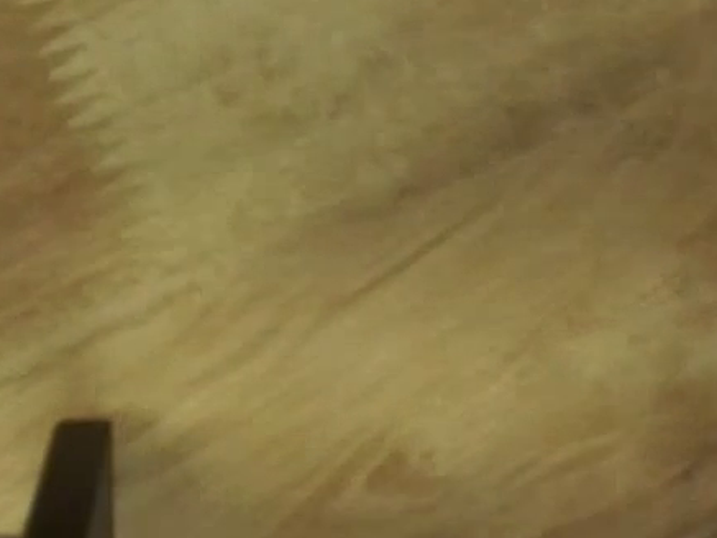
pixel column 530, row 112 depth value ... 16.4 centimetres
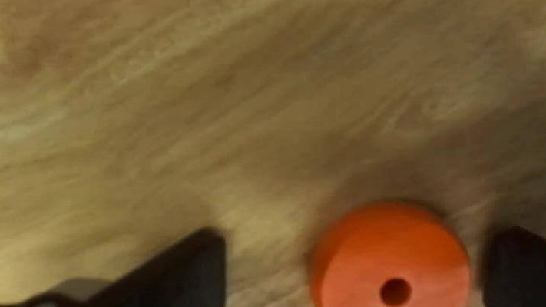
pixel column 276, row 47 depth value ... 12.3 centimetres
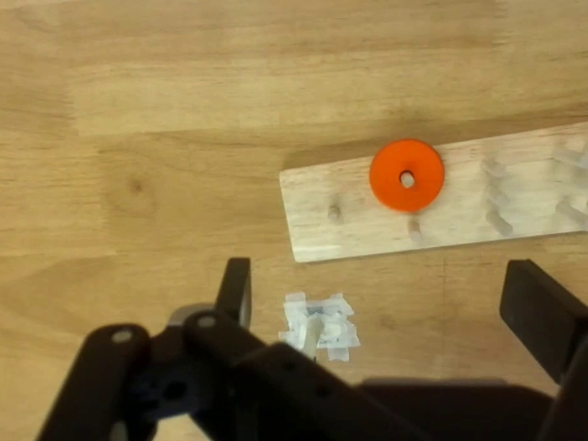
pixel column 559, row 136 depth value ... 23.4 centimetres
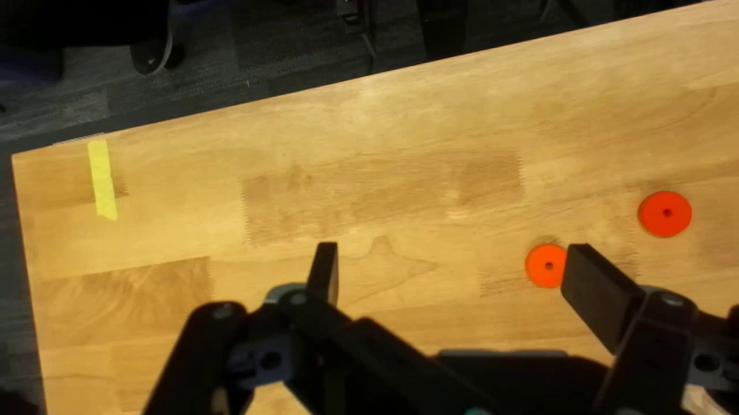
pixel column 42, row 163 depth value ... 48.5 centimetres
